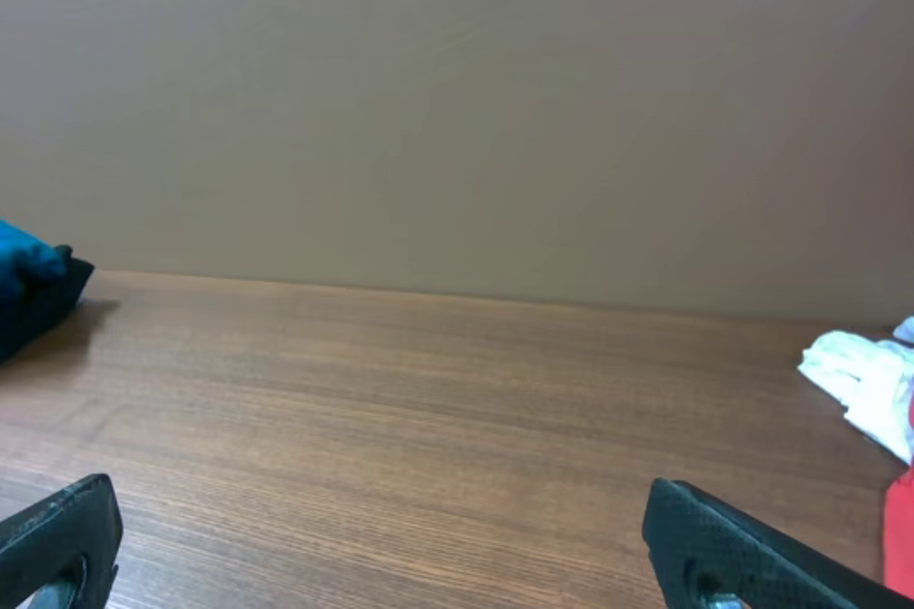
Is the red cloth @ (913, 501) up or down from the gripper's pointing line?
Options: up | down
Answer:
down
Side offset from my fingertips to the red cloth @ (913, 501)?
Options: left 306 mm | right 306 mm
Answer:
right 306 mm
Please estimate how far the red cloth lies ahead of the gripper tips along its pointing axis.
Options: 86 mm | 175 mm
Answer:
175 mm
